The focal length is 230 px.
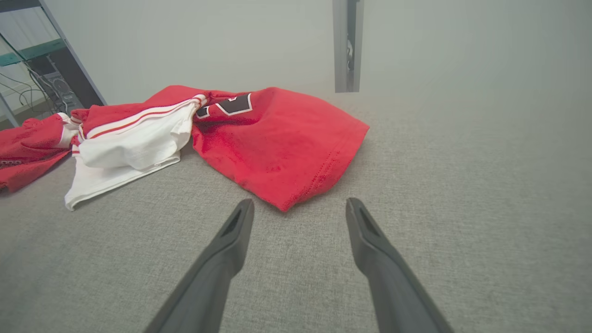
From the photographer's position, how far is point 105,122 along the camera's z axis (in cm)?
27.4

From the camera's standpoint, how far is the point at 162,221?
19.3 centimetres

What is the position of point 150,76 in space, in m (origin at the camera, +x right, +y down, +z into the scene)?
(-0.516, -0.322, 0.808)

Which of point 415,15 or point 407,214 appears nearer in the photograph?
point 407,214

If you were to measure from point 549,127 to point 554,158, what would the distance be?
2.80 inches

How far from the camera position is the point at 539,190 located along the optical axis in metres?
0.173

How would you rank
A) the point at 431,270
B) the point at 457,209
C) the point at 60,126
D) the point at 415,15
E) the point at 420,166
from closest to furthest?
the point at 431,270 < the point at 457,209 < the point at 420,166 < the point at 60,126 < the point at 415,15

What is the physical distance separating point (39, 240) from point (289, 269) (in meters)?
0.235

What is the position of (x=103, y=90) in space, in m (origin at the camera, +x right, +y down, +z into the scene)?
(-0.779, -0.309, 0.909)

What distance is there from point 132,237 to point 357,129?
0.212 meters

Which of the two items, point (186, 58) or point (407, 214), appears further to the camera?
point (186, 58)

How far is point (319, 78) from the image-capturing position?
66.3 cm

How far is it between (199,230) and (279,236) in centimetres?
6.5

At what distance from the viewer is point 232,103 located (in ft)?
0.859

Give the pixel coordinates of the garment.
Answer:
(277, 147)

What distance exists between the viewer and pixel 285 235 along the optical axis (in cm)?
16.7

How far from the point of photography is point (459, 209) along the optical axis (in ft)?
0.545

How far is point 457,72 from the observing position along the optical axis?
560 millimetres
